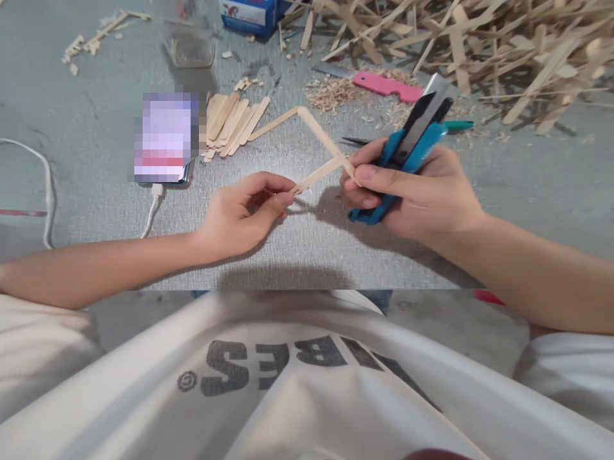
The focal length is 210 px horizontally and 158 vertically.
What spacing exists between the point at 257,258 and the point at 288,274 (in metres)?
0.049

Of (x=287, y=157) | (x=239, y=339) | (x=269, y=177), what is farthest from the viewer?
(x=287, y=157)

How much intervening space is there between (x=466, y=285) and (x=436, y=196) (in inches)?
8.51

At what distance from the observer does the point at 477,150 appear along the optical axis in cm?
33.3

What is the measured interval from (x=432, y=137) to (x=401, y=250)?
185 millimetres

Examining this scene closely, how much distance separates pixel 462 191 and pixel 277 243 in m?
0.178

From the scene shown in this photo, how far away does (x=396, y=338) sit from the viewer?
0.248 meters

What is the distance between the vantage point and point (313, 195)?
0.924ft

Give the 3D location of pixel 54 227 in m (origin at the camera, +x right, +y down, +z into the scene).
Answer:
(-0.350, -0.005, 0.204)

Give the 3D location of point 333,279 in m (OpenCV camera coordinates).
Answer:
(0.030, 0.085, 0.284)

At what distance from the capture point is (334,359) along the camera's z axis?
0.634ft

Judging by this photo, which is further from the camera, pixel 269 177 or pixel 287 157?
pixel 287 157

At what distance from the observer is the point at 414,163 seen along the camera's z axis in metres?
0.182

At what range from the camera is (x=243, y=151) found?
264 millimetres

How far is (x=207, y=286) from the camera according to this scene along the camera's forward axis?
250 millimetres

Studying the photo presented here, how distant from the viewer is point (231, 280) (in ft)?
0.837

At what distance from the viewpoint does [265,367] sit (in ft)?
0.621

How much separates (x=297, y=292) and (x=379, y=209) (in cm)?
21.4

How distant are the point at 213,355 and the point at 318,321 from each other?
132mm

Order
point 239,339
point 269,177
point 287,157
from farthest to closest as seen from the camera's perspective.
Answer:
point 287,157
point 239,339
point 269,177

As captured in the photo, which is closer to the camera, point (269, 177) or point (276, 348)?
point (269, 177)

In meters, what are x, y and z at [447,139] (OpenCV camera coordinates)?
(0.168, -0.153, 0.324)
